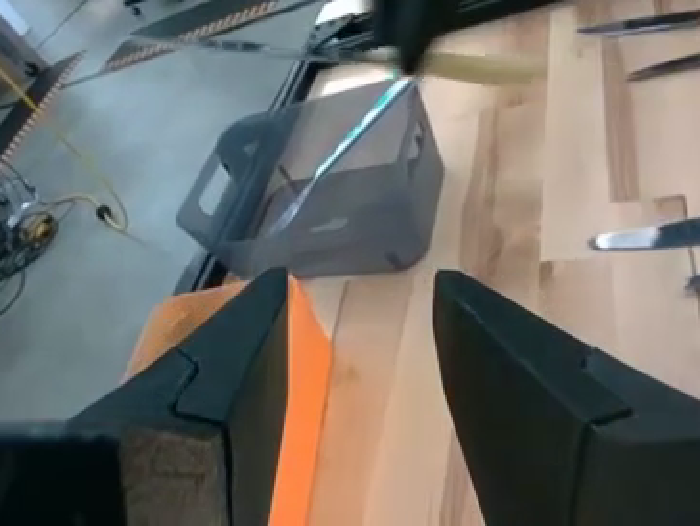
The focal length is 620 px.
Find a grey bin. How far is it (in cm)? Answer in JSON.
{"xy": [359, 231], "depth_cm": 44.9}
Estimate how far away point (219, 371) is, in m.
0.07
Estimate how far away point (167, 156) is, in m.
3.05
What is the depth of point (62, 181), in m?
3.48
